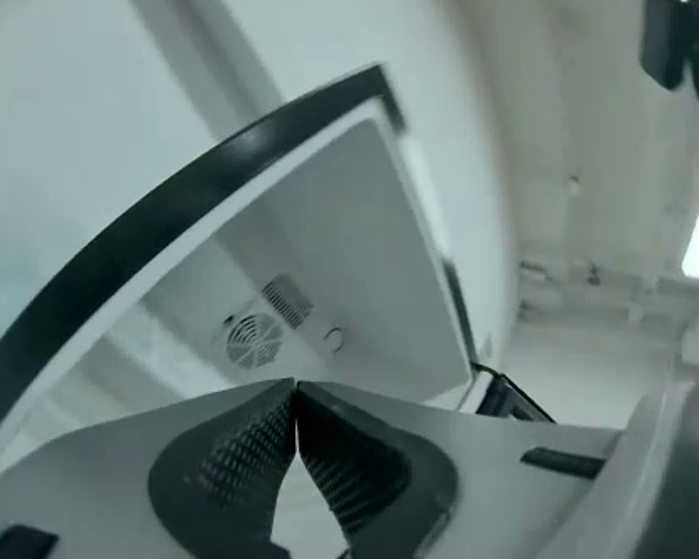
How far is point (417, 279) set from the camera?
220 millimetres

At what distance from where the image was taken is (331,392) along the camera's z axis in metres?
0.095

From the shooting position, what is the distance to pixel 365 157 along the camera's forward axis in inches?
6.08

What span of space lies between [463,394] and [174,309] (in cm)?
37.8

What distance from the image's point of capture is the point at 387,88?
136 mm

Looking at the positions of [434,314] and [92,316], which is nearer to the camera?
[92,316]

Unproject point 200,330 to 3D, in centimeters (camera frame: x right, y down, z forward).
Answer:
(-17.8, 6.6, 27.5)

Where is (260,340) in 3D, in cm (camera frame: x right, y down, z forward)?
(-11.9, 8.6, 33.3)

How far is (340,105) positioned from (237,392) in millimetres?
144

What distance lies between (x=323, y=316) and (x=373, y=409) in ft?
1.049

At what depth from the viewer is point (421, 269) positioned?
0.208 m

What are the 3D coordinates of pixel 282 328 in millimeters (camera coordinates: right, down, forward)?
(-94, 71, 354)

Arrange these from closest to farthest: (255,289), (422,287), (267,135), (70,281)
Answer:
(70,281) → (267,135) → (422,287) → (255,289)

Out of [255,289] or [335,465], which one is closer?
[335,465]

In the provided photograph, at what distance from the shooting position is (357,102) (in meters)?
0.124

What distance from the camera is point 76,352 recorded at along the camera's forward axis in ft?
0.205

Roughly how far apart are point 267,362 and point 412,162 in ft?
1.026

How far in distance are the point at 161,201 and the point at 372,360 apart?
0.406 m

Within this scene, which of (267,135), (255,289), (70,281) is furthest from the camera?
(255,289)

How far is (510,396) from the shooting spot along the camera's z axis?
0.311 meters

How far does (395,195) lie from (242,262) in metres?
0.213

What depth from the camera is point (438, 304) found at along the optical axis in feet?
0.756

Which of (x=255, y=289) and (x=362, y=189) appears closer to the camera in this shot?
(x=362, y=189)
